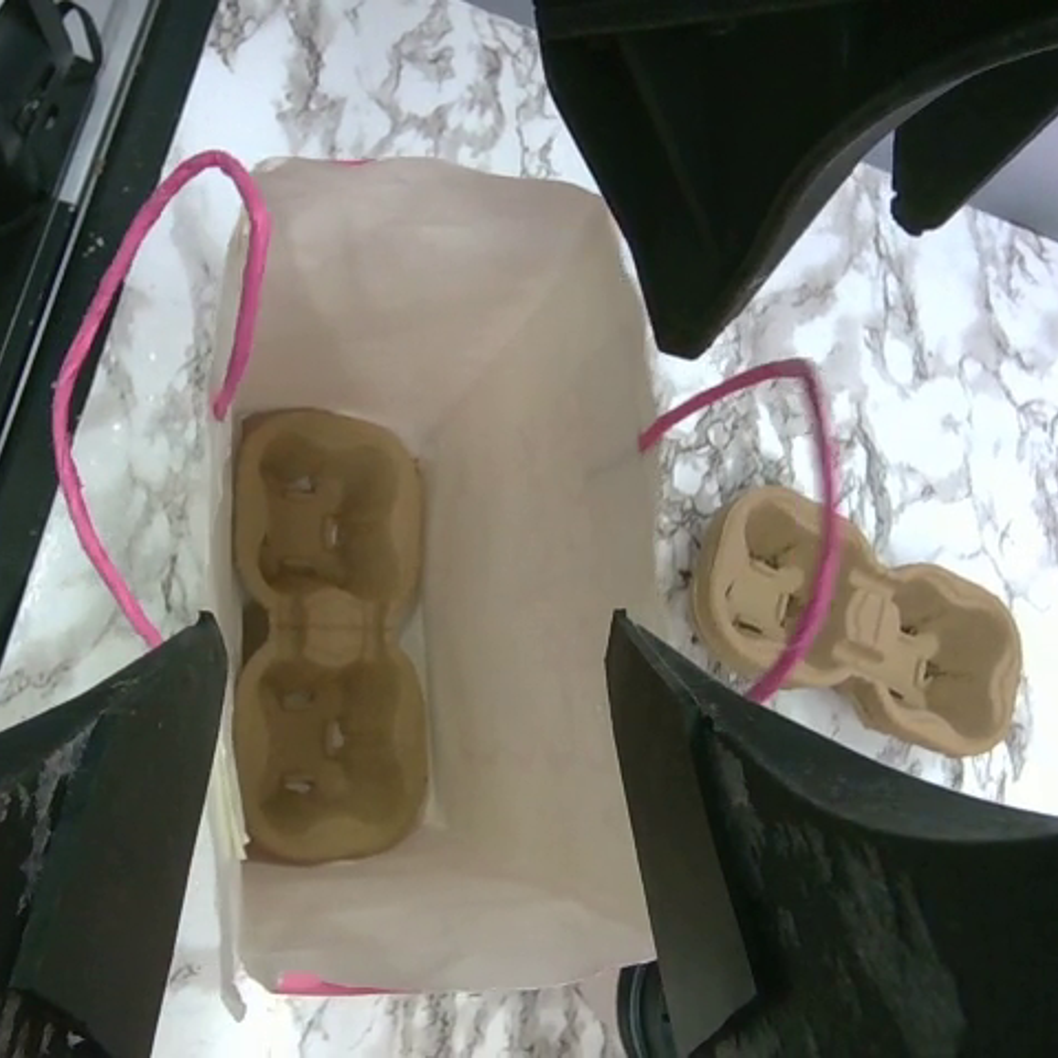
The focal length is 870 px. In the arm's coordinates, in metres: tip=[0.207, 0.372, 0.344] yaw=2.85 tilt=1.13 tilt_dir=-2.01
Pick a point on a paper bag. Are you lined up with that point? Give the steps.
Paper bag: at (450, 307)
Where the gripper would land if it went straight down: (265, 706)
Error right in the picture ≈ 0.050 m
Error up in the picture ≈ 0.140 m
Picture right, in the arm's axes = (cos(yaw), sin(yaw)) = (cos(2.85), sin(2.85)) = (-0.958, 0.287)
Picture up, in the arm's axes = (-sin(yaw), cos(yaw)) = (-0.287, -0.958)
Move = error right × picture right + error up × picture up = 0.050 × (-0.958, 0.287) + 0.140 × (-0.287, -0.958) = (-0.088, -0.120) m
Target = tip + move = (0.207, 0.372) + (-0.088, -0.120) = (0.119, 0.252) m
Length of the move = √((-0.088)² + (-0.120)²) = 0.149 m
Lined up (within 0.02 m)? 0.149 ≥ 0.02, so no
